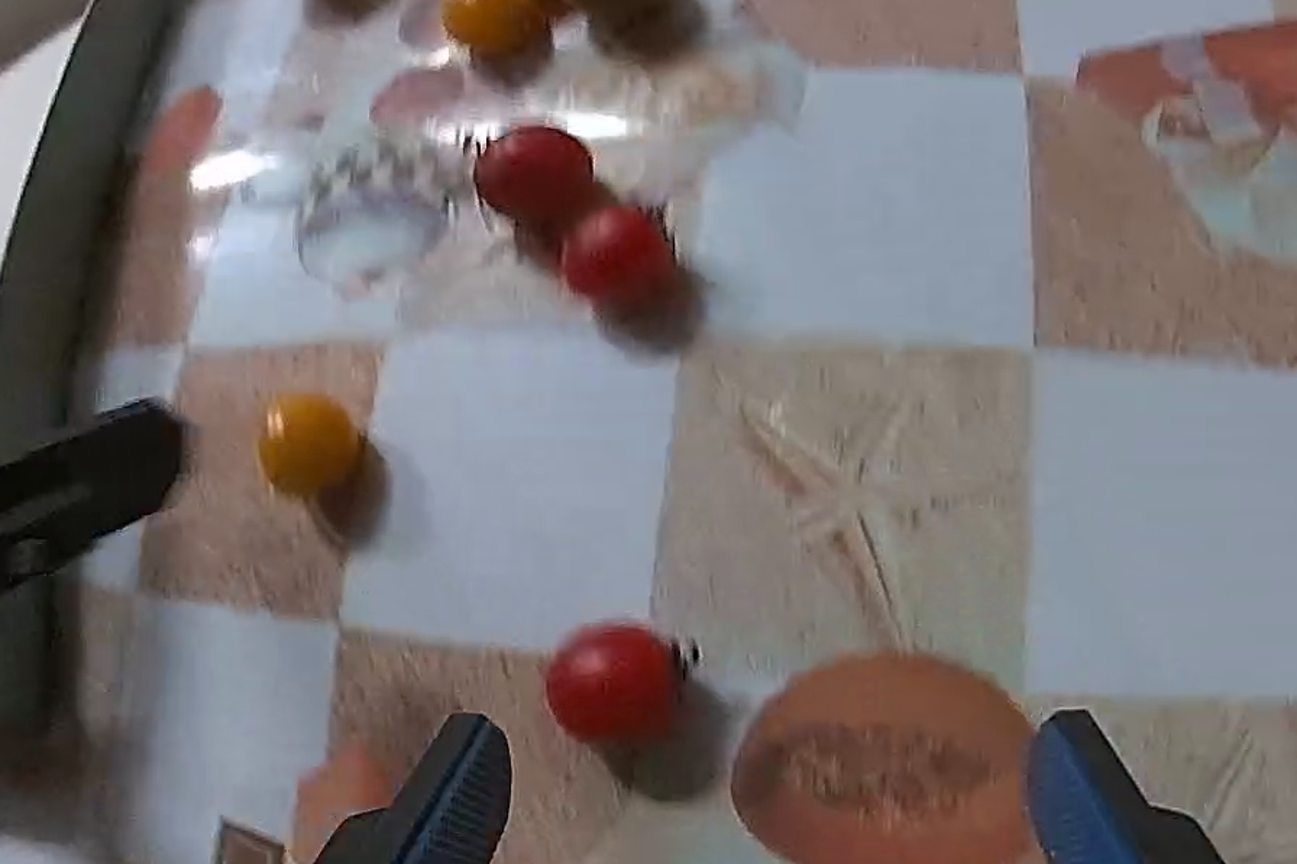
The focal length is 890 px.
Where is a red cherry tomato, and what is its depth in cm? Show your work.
Pixel: (614, 683)
Edges: (545, 682), (681, 682)
Size in pixels = 681 - 545 = 136 px
Real size ≈ 2.2 cm
Depth = focal length · real size / size in pixels = 890 · 2.2 / 136 = 14.4 cm
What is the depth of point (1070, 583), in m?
0.15
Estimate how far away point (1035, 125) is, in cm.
16.8
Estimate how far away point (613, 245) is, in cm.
15.7
